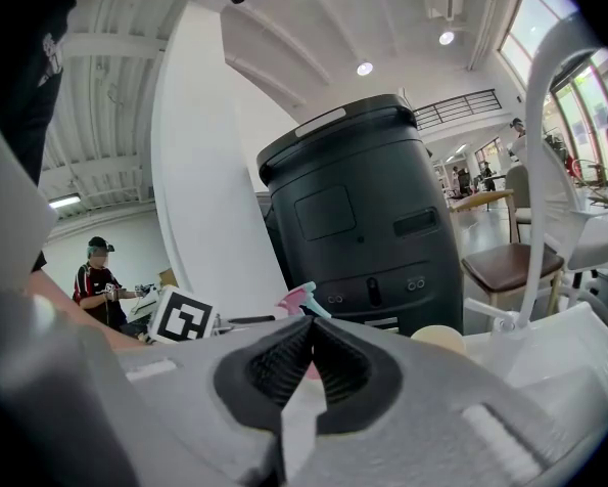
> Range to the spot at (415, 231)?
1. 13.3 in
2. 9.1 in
1. 13.3 in
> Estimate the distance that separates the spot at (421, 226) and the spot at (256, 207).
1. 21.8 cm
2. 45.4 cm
2. 45.4 cm
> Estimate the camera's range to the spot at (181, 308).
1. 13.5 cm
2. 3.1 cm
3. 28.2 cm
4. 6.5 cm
1. 13.5 cm
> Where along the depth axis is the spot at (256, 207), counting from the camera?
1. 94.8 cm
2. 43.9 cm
2. 43.9 cm
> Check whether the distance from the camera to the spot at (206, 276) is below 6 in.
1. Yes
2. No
2. No
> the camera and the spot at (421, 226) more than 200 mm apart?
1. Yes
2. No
1. Yes
